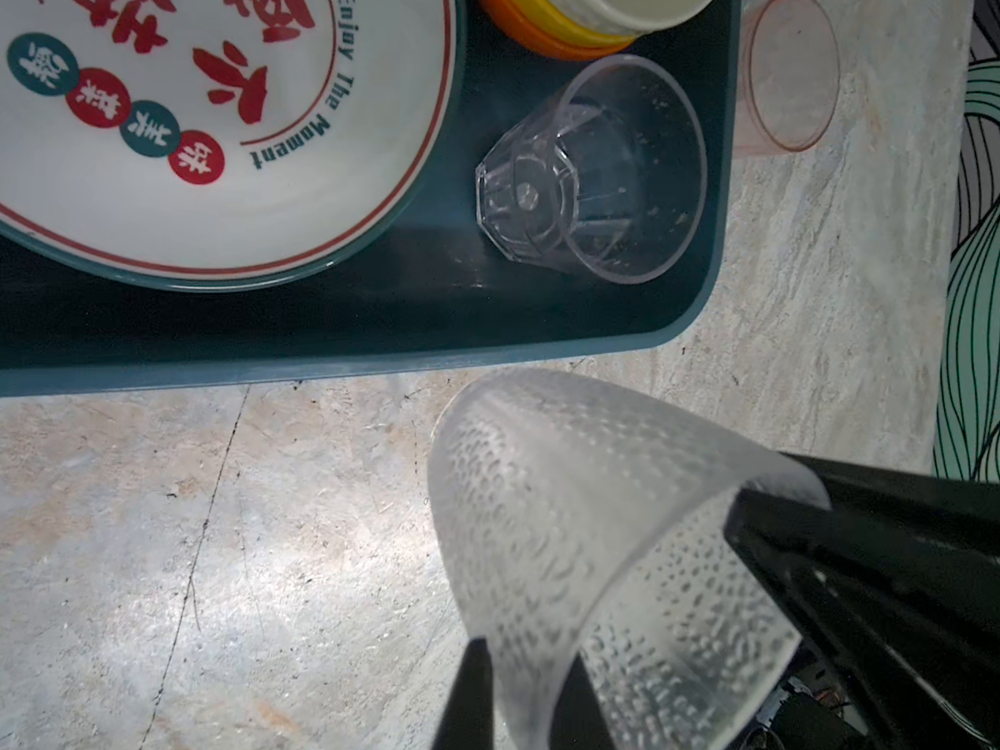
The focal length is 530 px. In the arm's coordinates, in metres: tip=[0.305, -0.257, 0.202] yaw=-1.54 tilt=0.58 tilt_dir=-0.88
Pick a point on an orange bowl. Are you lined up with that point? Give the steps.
Orange bowl: at (534, 39)
Where the gripper would land: (329, 426)
Error right in the picture ≈ 0.082 m
Error up in the picture ≈ 0.164 m
Picture right, in the arm's axes = (cos(yaw), sin(yaw)) = (cos(-1.54), sin(-1.54)) = (0.031, -1.000)
Picture up, in the arm's axes = (-sin(yaw), cos(yaw)) = (1.000, 0.031)
Move = error right * picture right + error up * picture up = 0.082 * (0.031, -1.000) + 0.164 * (1.000, 0.031) = (0.167, -0.077) m
Goal = tip + move = (0.305, -0.257) + (0.167, -0.077) = (0.472, -0.334) m
Length of the move = sqrt(0.167^2 + (-0.077)^2) = 0.184 m
Lined up (within 0.02 m)? 0.184 >= 0.02, so no
